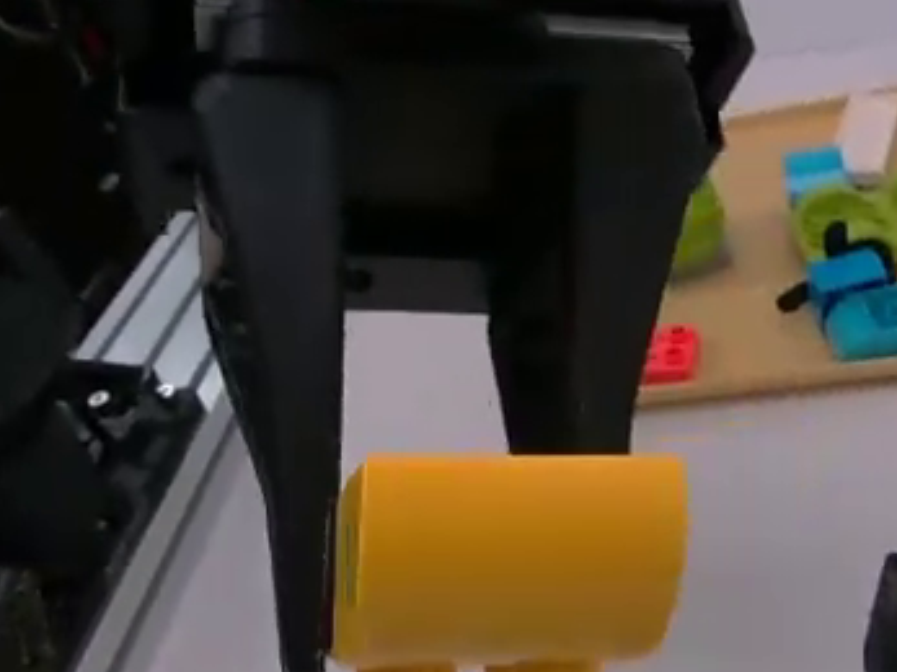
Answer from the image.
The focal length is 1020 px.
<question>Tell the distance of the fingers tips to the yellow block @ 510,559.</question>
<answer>1 cm.</answer>
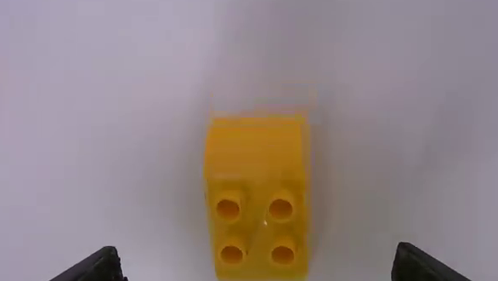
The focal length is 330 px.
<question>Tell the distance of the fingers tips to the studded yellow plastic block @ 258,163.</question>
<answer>3 cm.</answer>
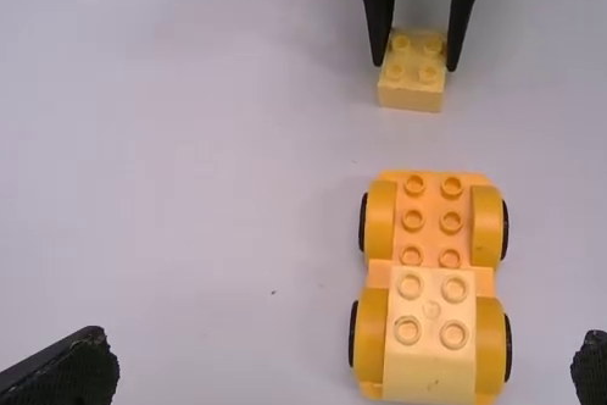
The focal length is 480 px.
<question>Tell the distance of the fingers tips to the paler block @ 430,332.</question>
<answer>8 cm.</answer>
